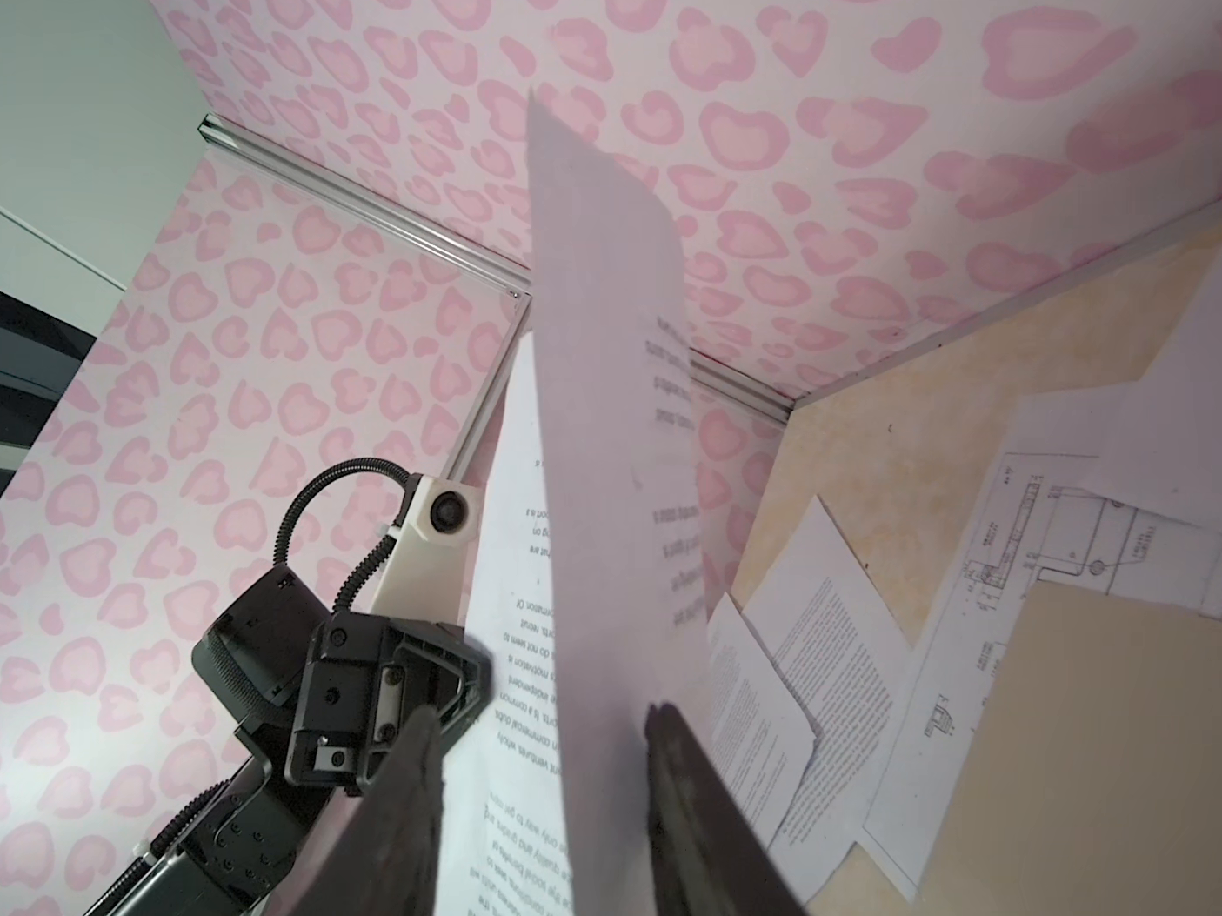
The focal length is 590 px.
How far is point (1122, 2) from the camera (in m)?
0.288
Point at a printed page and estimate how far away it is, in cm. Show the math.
Pixel: (819, 618)
Opposite edges: (813, 499), (849, 850)
Span in pixels = sqrt((849 - 813)^2 + (850 - 499)^2) = 353 px
Physical span: about 30.5 cm
Distance from the camera = focal length * physical span / span in pixels = 590 * 30.5 / 353 = 51.0 cm
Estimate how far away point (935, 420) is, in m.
0.482
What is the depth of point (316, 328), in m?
0.859
